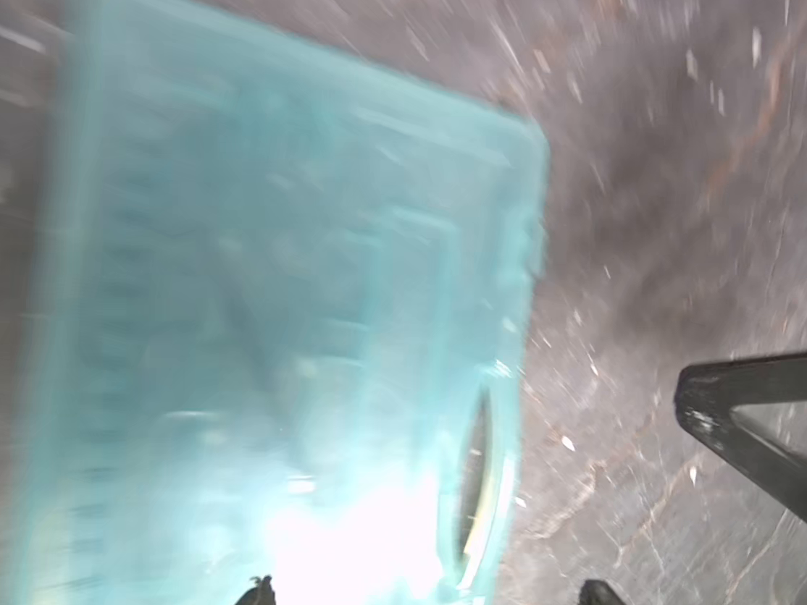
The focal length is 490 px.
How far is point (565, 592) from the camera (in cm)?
21.5
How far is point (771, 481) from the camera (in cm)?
12.6
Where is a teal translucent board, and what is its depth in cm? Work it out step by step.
Location: (294, 239)
Edges: (28, 382), (518, 440)
Size in the image = √((518 − 28)² + (440 − 382)²) = 493 px
True size ≈ 16.8 cm
Distance from the camera = focal length × true size ÷ size in the image = 490 × 16.8 ÷ 493 = 16.7 cm
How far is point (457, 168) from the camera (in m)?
0.187
